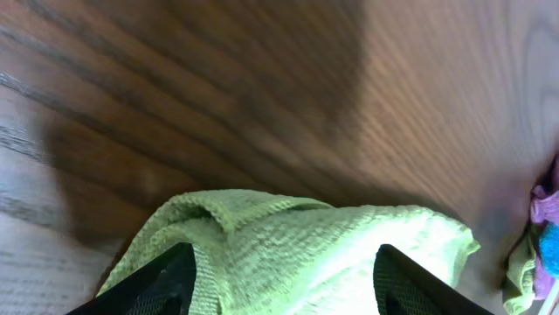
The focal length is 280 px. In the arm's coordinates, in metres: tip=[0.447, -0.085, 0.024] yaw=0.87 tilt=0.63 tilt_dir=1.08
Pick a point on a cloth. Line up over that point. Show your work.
Cloth: pixel (286, 248)
Spot straight below the gripper: (270, 250)
Error right in the picture ≈ 0.007 m
Error up in the picture ≈ -0.002 m
Picture right, in the arm's axes = (cos(yaw), sin(yaw)) = (cos(0.87), sin(0.87)) = (0.645, 0.764)
Picture up, in the arm's axes = (-sin(yaw), cos(yaw)) = (-0.764, 0.645)
Move = error right · picture right + error up · picture up = 0.007 · (0.645, 0.764) + (-0.002) · (-0.764, 0.645) = (0.006, 0.004) m
New position = tip + move = (0.447, -0.085) + (0.006, 0.004) = (0.453, -0.081) m
Distance to move = √(0.006² + 0.004²) = 0.007 m
Lined up already (within 0.02 m)? 0.007 < 0.02, so yes
